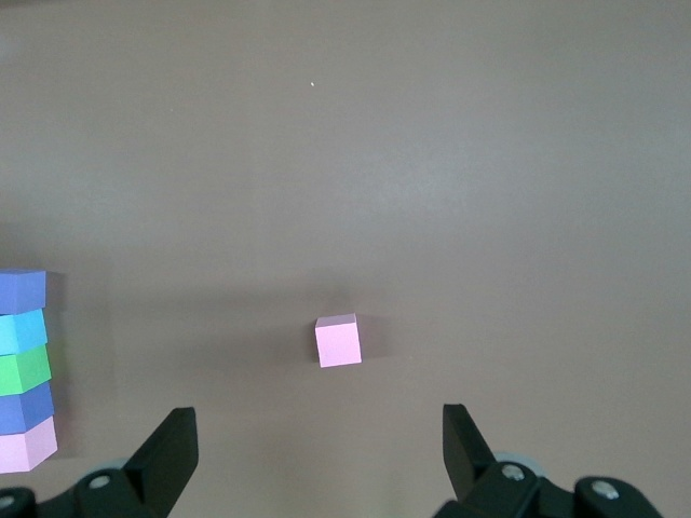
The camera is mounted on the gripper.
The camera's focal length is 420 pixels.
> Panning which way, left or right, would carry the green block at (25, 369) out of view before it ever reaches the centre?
Right
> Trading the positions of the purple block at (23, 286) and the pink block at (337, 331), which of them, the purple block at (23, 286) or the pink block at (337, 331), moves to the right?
The purple block
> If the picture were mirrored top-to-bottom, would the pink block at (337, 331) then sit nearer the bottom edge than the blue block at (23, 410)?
Yes
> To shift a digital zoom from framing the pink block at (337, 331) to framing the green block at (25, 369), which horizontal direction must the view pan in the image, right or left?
Left
